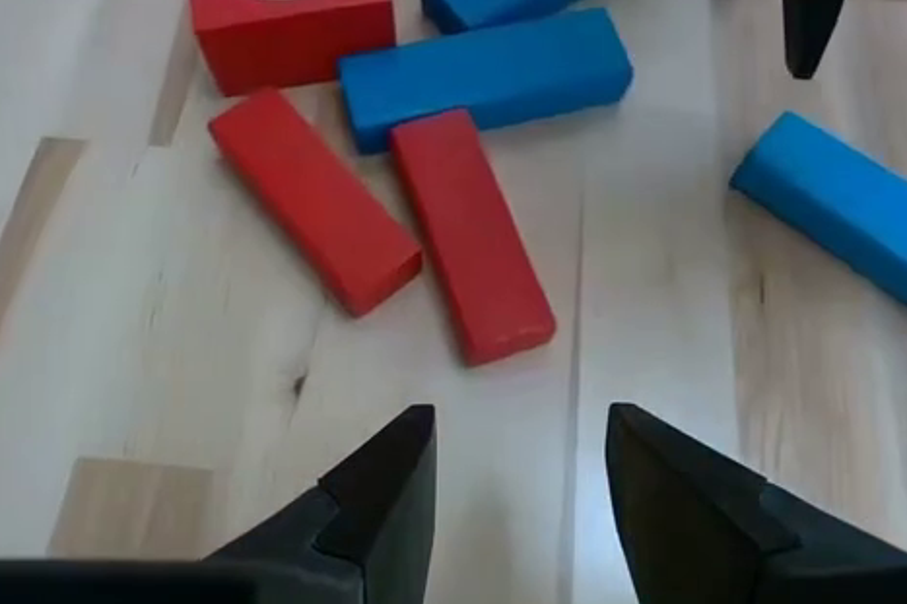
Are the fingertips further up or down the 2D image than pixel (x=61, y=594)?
Up.

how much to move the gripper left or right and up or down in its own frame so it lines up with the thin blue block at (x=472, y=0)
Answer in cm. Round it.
1 cm left, 8 cm up.

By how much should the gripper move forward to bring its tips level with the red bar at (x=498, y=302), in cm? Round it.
Approx. 6 cm.

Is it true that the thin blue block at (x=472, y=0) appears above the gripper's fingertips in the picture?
Yes.

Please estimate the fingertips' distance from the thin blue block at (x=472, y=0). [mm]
Approx. 160 mm.

